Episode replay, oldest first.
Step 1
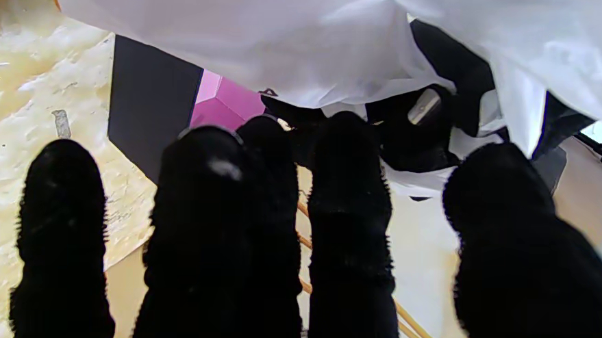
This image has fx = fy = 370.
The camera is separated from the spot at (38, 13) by 18.2 centimetres.
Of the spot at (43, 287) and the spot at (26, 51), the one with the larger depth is the spot at (26, 51).
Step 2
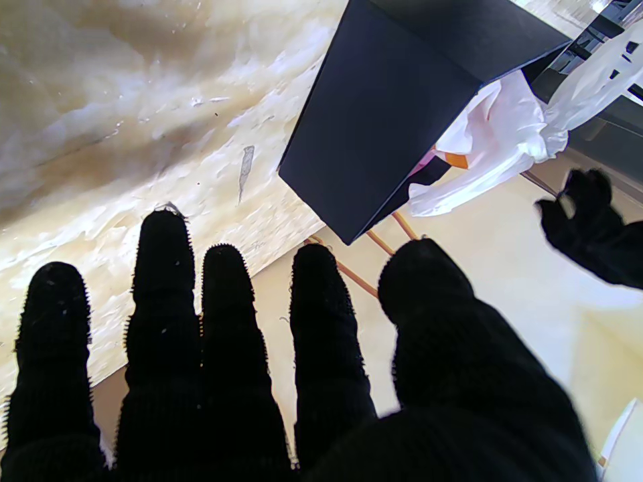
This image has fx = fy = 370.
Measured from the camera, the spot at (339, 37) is 19.0 centimetres away.
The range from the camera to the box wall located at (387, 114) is 19.1 centimetres.
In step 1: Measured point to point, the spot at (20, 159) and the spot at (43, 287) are 20.3 centimetres apart.
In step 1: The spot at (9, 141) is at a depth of 21.7 centimetres.
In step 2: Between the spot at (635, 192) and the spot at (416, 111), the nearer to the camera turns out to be the spot at (416, 111).
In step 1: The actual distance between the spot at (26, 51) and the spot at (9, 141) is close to 6.3 centimetres.
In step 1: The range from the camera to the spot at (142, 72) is 22.7 centimetres.
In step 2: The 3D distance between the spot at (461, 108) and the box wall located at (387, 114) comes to 3.6 centimetres.
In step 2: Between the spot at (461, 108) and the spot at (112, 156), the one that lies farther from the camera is the spot at (461, 108).
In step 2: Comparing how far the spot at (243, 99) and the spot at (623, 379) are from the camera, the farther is the spot at (623, 379).
